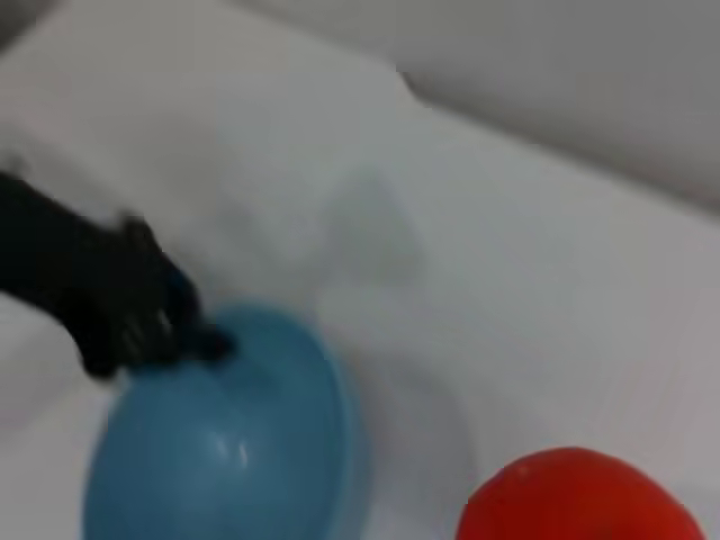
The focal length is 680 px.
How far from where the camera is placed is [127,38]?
0.615 metres

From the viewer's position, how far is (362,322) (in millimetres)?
416

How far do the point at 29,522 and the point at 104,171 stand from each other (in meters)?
0.263

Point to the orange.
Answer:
[585, 497]

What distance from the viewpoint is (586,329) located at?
1.248 feet

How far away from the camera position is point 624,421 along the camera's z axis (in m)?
0.351

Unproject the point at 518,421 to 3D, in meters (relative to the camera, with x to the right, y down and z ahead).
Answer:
(0.080, 0.080, 0.363)

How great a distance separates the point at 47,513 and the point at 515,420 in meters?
0.277

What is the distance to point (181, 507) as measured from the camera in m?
0.366

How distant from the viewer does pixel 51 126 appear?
0.581 m

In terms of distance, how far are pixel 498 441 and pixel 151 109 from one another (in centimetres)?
38.7

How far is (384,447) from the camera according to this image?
1.225ft

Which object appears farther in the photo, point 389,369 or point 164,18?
point 164,18

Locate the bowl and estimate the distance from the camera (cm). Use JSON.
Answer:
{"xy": [219, 440], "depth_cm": 37.5}

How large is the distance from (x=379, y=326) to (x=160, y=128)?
26.4cm

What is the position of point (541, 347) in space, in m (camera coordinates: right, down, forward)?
(0.097, 0.042, 0.381)

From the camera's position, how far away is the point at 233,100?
0.543m

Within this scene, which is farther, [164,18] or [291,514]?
[164,18]
